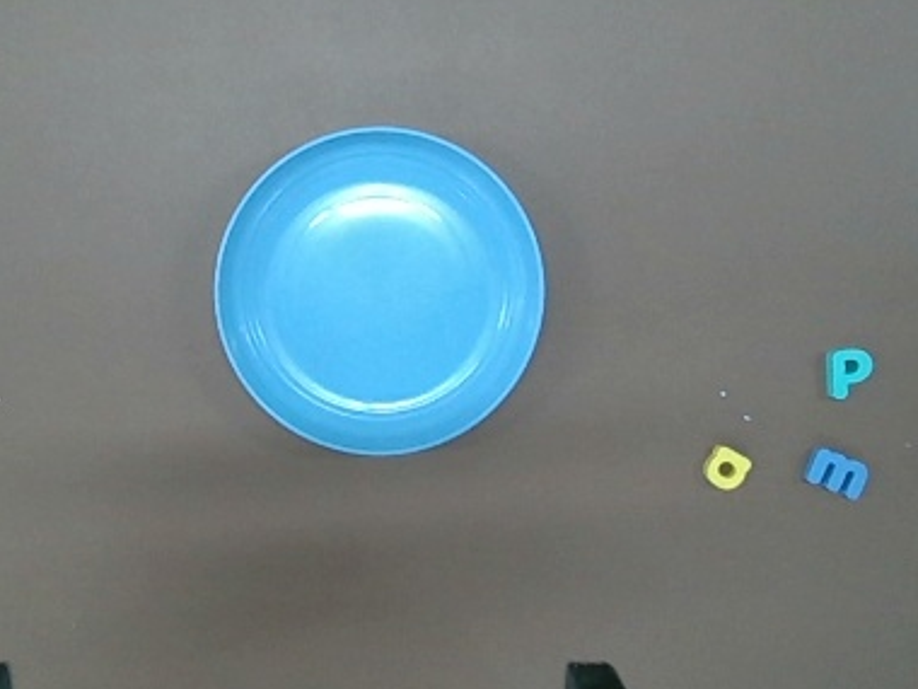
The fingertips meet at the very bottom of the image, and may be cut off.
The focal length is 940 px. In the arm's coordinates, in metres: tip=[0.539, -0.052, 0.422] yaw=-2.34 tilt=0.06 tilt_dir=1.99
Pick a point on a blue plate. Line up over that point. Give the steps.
Blue plate: at (378, 276)
Going straight down, the gripper lands at: (348, 335)
Gap right in the image ≈ 0.019 m
Gap up in the image ≈ 0.035 m
Image right, in the arm's axes = (cos(yaw), sin(yaw)) = (cos(-2.34), sin(-2.34)) = (-0.696, -0.718)
Image up, in the arm's axes = (-sin(yaw), cos(yaw)) = (0.718, -0.696)
Move = gap right × image right + gap up × image up = 0.019 × (-0.696, -0.718) + 0.035 × (0.718, -0.696) = (0.012, -0.038) m
Target = tip + move = (0.539, -0.052) + (0.012, -0.038) = (0.551, -0.090) m
Distance to move = √(0.012² + (-0.038)²) = 0.040 m
Already lined up (within 0.02 m)? 0.040 ≥ 0.02, so no
